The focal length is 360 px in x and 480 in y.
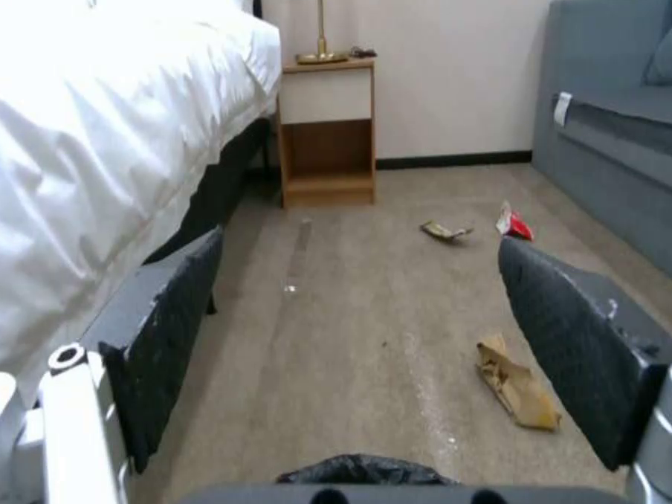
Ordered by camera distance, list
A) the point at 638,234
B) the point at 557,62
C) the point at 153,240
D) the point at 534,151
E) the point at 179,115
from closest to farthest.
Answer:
the point at 153,240 → the point at 179,115 → the point at 638,234 → the point at 557,62 → the point at 534,151

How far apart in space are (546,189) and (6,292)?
5.825ft

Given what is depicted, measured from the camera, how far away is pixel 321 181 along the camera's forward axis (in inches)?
64.11

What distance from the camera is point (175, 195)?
1.974 ft

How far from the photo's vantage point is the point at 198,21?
1.094m

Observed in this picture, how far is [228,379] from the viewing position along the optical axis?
83.5 centimetres

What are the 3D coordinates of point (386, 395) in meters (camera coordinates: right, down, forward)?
(0.107, 0.230, 0.776)

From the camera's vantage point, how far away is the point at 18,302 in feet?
1.053

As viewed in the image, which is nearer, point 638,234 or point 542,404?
point 542,404

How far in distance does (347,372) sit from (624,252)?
38.49 inches

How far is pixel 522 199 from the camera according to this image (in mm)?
1518

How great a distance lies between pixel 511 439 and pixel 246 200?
1.357m

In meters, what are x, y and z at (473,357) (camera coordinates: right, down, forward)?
(0.318, 0.184, 0.844)

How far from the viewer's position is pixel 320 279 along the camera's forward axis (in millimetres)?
1144

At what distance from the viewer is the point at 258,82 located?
1.193 m

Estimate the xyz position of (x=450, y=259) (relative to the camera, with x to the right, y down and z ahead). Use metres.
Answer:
(0.374, 0.017, 1.186)

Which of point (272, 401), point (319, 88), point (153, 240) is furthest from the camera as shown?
point (319, 88)

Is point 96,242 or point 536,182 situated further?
point 536,182

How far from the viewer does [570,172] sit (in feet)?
4.870

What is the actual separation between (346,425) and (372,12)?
4.889 ft

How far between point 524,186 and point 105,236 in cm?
165.7

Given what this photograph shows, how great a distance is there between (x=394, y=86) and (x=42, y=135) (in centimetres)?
163.7

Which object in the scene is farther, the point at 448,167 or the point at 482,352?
the point at 448,167
